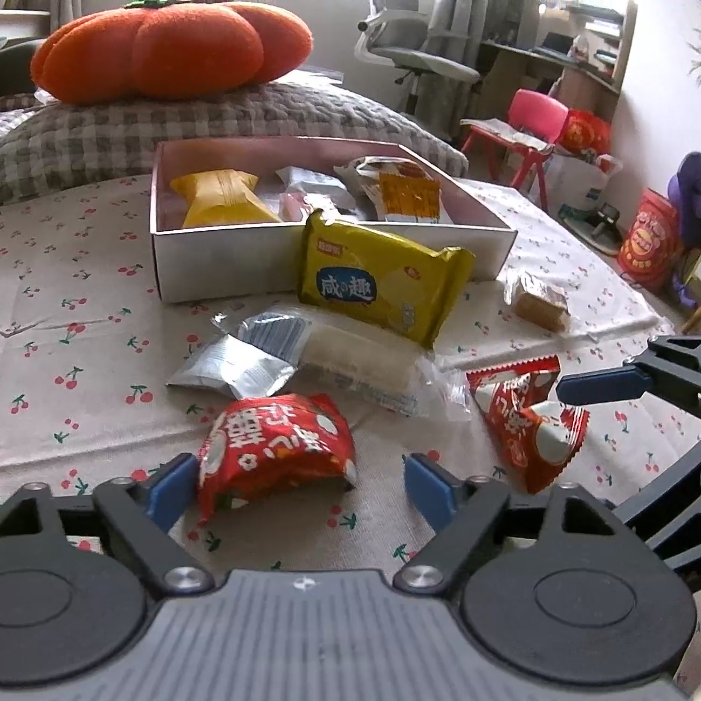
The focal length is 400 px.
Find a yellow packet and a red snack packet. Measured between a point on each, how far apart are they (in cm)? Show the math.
Yellow packet: pixel (382, 283), depth: about 19.5 cm
Red snack packet: pixel (276, 450), depth: about 13.6 cm
Gap across the image: about 8.5 cm
Depth gap = 19.5 - 13.6 = 5.9 cm
Distance = sqrt(gap across the image^2 + depth gap^2) = sqrt(8.5^2 + 5.9^2) = 10.3 cm
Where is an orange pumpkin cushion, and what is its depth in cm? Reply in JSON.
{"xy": [177, 49], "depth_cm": 28.7}
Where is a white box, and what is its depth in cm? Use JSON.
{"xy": [225, 264], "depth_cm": 21.3}
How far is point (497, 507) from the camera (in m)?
0.080
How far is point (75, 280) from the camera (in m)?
0.237
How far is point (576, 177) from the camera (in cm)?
123.1
